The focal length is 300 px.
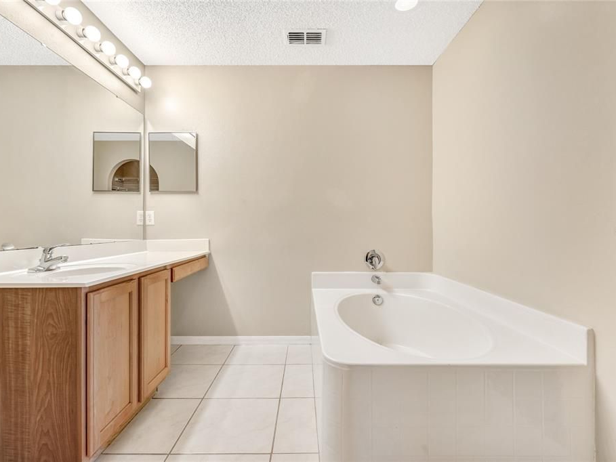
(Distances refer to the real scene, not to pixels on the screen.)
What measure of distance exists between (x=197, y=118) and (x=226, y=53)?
1.75ft

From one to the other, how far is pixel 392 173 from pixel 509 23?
1123 mm

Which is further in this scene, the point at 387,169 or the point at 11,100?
the point at 387,169

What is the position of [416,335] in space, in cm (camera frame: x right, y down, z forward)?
(71, 69, 197)

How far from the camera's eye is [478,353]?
4.73 feet

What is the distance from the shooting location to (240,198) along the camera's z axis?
2.40 meters

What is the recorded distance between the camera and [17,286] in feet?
3.58

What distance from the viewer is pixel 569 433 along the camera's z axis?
987mm

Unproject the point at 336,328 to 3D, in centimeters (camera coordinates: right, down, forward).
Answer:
(13, 44, 134)

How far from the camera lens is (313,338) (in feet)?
6.02

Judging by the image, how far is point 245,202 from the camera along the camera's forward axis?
94.4 inches

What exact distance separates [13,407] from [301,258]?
1727 millimetres

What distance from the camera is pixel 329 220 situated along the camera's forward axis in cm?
239

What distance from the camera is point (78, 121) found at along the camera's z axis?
1756 mm

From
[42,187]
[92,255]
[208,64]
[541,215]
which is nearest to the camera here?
[541,215]

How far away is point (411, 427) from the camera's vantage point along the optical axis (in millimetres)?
963

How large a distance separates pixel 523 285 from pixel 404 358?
77 cm

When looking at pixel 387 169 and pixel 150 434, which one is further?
pixel 387 169

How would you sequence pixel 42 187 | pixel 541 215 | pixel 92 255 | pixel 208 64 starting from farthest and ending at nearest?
pixel 208 64
pixel 92 255
pixel 42 187
pixel 541 215

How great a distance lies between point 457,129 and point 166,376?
242 cm

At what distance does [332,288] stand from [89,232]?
1.69m

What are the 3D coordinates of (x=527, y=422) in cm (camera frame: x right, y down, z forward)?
(72, 63, 98)
